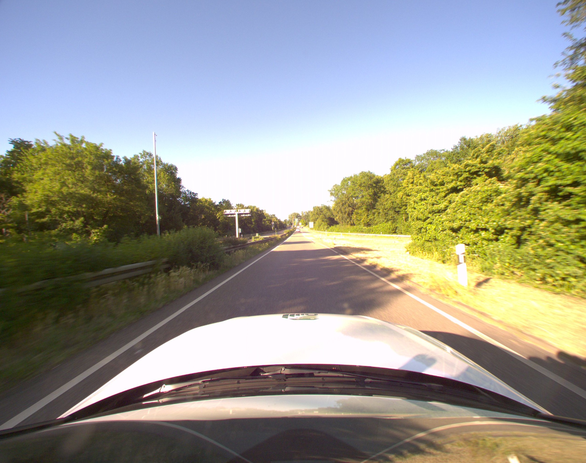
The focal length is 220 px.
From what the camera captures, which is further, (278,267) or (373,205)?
(373,205)

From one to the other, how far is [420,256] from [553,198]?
288 inches

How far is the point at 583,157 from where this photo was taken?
498cm

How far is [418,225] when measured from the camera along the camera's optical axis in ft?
48.5

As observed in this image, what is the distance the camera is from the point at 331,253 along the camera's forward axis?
1514cm

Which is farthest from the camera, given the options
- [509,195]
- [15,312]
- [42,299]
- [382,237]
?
[382,237]

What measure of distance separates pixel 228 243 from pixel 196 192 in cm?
7605

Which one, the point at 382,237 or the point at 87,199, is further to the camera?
the point at 382,237

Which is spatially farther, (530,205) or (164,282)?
(530,205)

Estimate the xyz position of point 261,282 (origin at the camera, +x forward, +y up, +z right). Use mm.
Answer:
(6703, -1577, -1088)

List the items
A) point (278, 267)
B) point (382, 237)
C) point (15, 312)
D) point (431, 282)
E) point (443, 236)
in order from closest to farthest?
1. point (15, 312)
2. point (431, 282)
3. point (278, 267)
4. point (443, 236)
5. point (382, 237)

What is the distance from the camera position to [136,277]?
546 centimetres

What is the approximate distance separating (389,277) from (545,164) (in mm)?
4945

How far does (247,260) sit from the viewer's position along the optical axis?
12.0 m

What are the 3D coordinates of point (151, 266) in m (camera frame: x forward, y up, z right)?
(5.81, -0.96, -3.86)

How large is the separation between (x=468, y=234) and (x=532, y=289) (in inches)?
222

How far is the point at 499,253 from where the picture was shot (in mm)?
7674

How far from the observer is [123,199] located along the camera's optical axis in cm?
1751

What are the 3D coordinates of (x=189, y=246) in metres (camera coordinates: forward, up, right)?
(7.87, -0.58, -3.86)

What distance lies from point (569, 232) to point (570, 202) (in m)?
0.76

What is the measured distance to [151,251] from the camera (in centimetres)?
589

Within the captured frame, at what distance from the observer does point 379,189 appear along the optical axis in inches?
2926

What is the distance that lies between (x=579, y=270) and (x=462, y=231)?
16.0 feet
